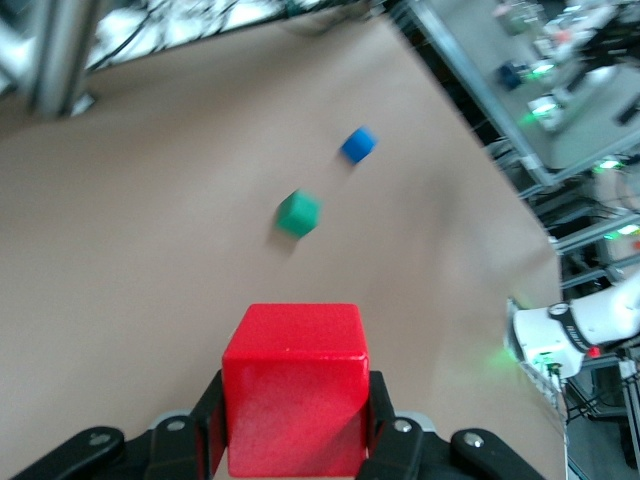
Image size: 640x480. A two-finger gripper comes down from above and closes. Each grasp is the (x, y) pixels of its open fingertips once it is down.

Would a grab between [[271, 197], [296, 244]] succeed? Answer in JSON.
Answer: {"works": false, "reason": "slips"}

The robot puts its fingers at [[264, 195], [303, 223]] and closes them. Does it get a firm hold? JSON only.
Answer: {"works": false, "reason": "finger_hits_object"}

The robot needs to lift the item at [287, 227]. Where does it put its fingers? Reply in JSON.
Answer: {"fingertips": [[282, 196], [310, 235]]}

